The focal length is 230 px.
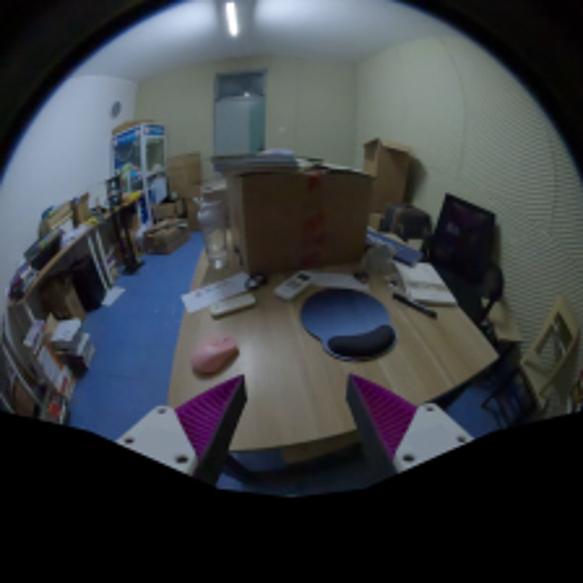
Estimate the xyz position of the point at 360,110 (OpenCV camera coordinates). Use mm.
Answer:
(1144, -3010, 2752)

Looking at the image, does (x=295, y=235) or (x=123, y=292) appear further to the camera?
(x=123, y=292)

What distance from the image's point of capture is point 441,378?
37.9cm

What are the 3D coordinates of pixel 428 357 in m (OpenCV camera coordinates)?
(0.307, 0.151, 0.430)

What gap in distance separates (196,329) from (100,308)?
198.5cm

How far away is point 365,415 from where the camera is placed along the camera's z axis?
0.107 meters

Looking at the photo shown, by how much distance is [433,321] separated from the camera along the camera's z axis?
1.738ft

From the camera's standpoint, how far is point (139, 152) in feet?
7.447

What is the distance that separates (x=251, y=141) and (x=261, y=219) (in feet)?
11.055

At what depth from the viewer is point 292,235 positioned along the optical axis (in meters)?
0.649

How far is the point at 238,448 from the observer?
0.287m

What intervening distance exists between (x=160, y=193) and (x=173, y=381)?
3.446 m

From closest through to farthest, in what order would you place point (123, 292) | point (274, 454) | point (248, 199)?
point (248, 199) → point (274, 454) → point (123, 292)

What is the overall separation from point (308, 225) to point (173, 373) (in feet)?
1.724

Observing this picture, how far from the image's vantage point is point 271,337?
0.495 m

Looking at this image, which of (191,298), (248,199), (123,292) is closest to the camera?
(248,199)

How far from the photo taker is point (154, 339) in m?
1.389

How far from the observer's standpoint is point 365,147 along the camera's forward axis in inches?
81.50

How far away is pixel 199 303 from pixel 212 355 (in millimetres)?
223

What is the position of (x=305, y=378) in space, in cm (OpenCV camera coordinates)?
(2.6, 16.5, 40.7)

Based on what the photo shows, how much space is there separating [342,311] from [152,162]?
12.208ft

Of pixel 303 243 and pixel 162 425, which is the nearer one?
pixel 162 425

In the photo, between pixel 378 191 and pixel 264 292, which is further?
pixel 378 191
